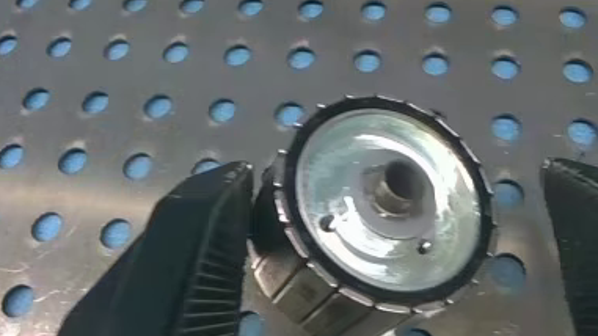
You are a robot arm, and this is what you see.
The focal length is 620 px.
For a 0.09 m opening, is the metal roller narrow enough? Yes
